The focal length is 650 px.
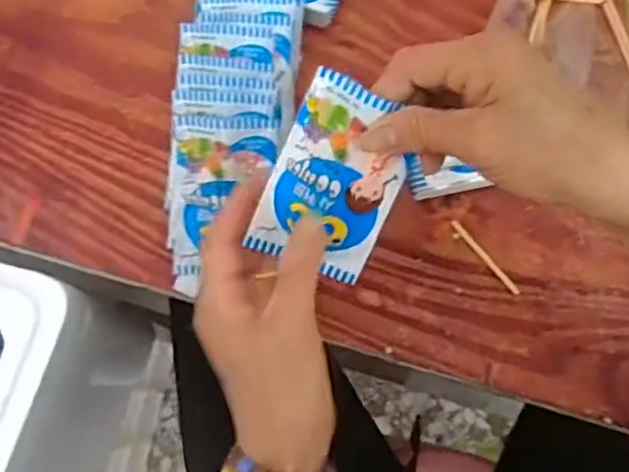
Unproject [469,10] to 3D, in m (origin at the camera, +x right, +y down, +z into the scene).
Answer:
(0.115, -0.167, 0.466)

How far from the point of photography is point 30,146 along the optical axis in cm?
45.6

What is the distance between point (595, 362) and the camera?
16.32 inches

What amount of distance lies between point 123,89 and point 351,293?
0.710ft

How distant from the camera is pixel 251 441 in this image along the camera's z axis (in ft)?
1.06

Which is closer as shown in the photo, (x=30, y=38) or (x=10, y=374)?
(x=10, y=374)

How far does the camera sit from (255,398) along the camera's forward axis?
1.055ft

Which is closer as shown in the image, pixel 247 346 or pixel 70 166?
pixel 247 346

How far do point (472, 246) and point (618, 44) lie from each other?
192mm

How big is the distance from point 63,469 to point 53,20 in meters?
0.32

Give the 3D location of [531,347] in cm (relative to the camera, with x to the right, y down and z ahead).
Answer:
(13.9, 7.1, 42.0)

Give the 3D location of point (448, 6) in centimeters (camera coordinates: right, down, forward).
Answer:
(10.0, -17.1, 47.0)

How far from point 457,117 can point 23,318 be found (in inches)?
11.51

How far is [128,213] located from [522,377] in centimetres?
27.8

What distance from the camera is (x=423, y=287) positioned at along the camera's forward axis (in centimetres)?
43.1

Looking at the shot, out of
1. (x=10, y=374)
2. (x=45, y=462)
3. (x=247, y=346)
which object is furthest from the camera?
(x=45, y=462)

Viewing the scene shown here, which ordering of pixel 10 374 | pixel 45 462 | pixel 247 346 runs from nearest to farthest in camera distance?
pixel 247 346 → pixel 10 374 → pixel 45 462

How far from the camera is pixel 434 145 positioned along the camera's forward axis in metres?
0.30

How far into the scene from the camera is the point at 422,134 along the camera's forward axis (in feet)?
0.98

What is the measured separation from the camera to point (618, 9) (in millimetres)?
466

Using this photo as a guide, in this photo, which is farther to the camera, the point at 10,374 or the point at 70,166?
the point at 70,166

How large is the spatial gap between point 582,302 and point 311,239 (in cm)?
21.2

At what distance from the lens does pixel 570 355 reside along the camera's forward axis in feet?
1.37
